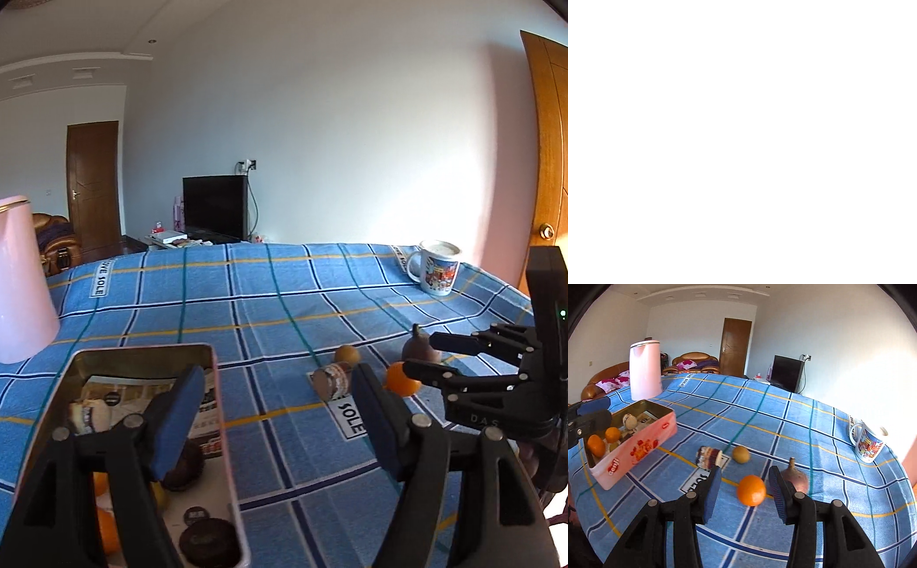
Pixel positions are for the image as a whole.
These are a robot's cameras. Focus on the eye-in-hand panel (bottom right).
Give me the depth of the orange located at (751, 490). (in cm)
Somewhere near 14.3 centimeters.
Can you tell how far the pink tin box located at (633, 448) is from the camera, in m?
Close to 0.156 meters.
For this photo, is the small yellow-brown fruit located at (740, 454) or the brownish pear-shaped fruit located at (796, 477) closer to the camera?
That would be the brownish pear-shaped fruit.
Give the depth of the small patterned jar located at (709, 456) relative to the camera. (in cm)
It's roughly 17.4 centimeters from the lens.
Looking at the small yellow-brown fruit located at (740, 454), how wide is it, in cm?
Approximately 3.0 centimeters.
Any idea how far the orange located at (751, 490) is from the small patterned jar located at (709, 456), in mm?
It's about 72 millimeters.
